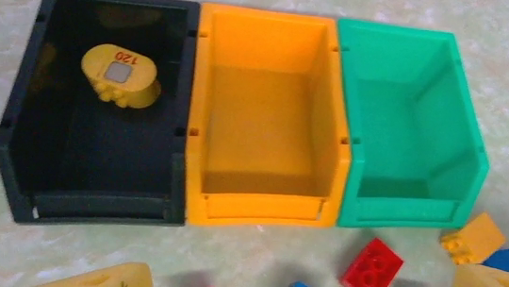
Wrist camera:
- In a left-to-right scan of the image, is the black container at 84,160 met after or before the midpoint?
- Before
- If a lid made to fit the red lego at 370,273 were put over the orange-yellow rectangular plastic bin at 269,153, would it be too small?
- Yes
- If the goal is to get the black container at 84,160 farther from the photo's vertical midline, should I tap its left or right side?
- Right
